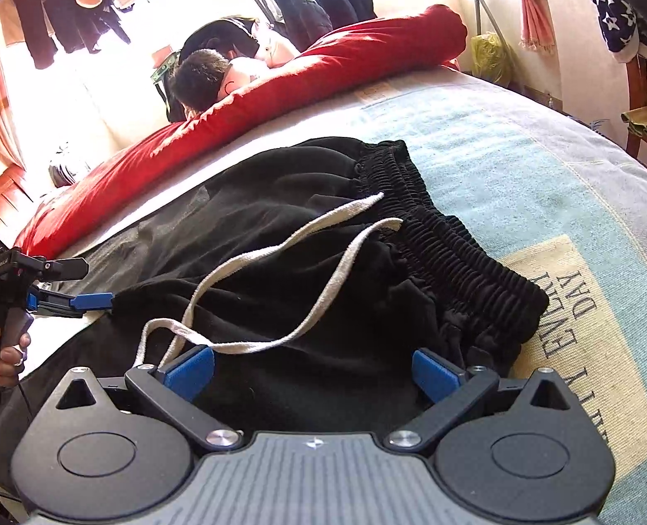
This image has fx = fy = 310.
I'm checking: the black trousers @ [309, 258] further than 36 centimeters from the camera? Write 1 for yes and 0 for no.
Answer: 0
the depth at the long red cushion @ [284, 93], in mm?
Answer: ~607 millimeters
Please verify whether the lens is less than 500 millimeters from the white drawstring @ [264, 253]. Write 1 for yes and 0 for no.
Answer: 1
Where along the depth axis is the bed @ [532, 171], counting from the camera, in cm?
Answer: ~23.5 centimeters
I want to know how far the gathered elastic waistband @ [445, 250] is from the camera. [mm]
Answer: ~170 millimeters
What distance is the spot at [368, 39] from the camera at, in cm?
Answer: ~56.8 centimeters
